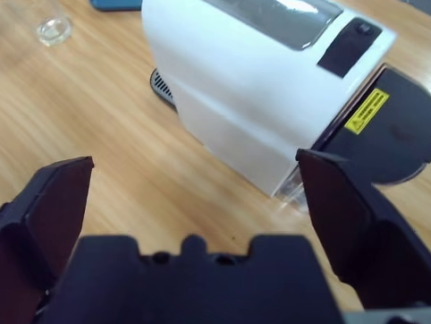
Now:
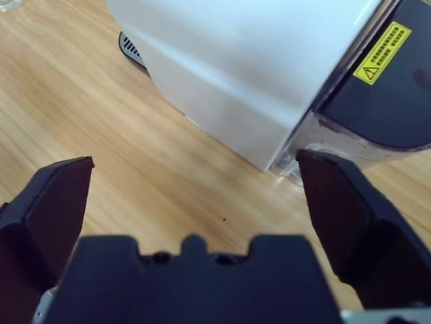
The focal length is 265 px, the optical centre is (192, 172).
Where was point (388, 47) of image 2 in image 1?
[371, 107]
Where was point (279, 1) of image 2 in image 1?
[293, 75]
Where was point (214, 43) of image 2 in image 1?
[241, 96]
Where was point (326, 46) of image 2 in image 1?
[325, 107]
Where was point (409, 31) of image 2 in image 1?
[387, 96]
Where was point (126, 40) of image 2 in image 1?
[157, 80]
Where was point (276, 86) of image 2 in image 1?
[287, 131]
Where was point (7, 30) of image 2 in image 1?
[50, 62]
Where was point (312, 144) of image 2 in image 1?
hidden
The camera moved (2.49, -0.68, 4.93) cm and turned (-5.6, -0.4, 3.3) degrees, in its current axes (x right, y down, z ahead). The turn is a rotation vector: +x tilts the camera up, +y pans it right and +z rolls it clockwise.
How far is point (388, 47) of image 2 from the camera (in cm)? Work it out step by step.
In image 1: (371, 107)
Lens distortion: small
With the camera's turn undone = (371, 107) rotated by (5.6, 0.4, -3.3) degrees = (374, 68)
Disparity in y = 68 - 47 = 21 px
Pixels from centre = 68 - 172 = -104 px
Depth = (focal length * move down - pixels from centre * move ahead) / disparity = (265 * (-0.68) - (-104) * 4.93) / 21 = (-180.2 - (-512.72)) / 21 = 332.52 / 21 = 15.8 cm
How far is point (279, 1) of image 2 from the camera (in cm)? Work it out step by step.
In image 1: (293, 75)
Lens distortion: small
With the camera's turn undone = (293, 75) rotated by (5.6, 0.4, -3.3) degrees = (293, 38)
Disparity in y = 38 - 1 = 37 px
Pixels from centre = 38 - 172 = -134 px
Depth = (focal length * move down - pixels from centre * move ahead) / disparity = (265 * (-0.68) - (-134) * 4.93) / 37 = (-180.2 - (-660.62)) / 37 = 480.42 / 37 = 13.0 cm
